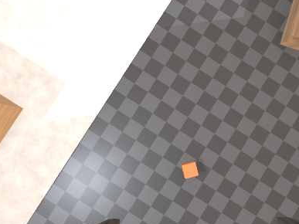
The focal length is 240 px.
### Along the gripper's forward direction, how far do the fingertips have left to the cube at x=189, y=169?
Roughly 23.9cm ahead of the tips.

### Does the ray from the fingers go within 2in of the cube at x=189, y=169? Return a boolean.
true

